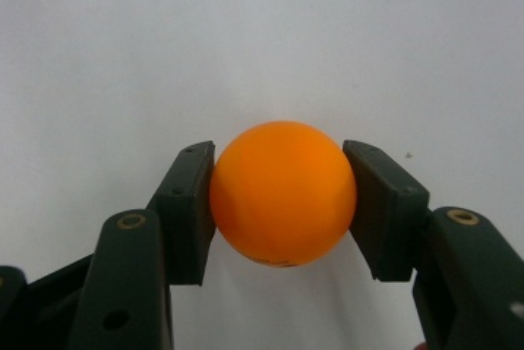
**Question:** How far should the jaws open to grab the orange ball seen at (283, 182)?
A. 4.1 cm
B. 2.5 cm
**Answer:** A

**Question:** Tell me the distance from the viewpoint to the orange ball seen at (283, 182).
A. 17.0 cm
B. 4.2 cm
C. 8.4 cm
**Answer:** C

